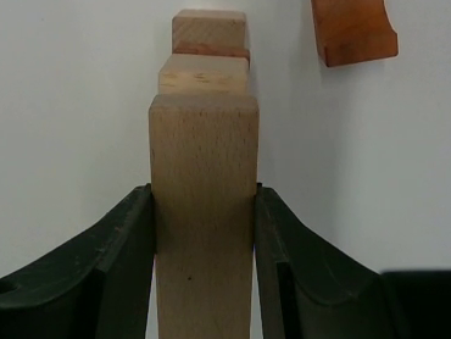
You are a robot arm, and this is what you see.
How far away does the pale bar sit from the point where this was shot? No need to be exact. Tell me briefly.
The distance from the camera to the pale bar is 14 centimeters.
